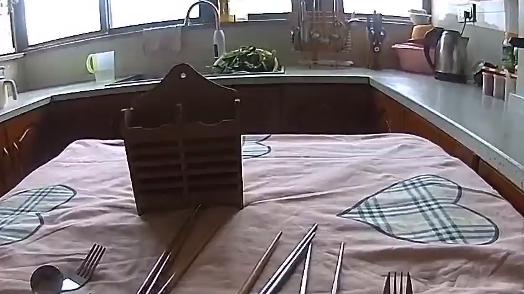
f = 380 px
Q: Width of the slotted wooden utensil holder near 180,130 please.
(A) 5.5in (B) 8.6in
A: (A)
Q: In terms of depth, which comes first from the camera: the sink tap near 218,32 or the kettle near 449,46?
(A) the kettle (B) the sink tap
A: (A)
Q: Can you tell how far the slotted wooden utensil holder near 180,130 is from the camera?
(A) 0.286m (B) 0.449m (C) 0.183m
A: (B)
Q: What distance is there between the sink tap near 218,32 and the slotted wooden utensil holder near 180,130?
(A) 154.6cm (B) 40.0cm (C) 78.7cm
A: (A)
